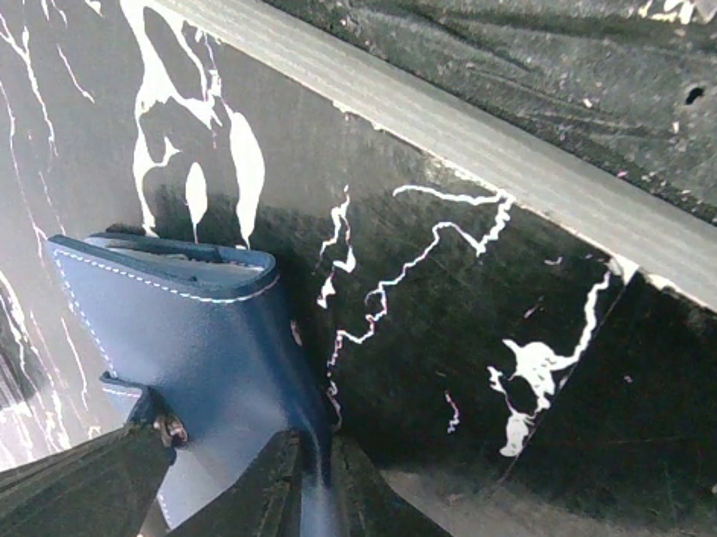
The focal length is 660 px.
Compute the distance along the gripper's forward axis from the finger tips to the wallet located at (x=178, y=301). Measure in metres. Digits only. 0.011
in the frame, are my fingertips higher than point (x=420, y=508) yes
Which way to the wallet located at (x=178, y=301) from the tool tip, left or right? left
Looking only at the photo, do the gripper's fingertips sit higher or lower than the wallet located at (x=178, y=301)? lower
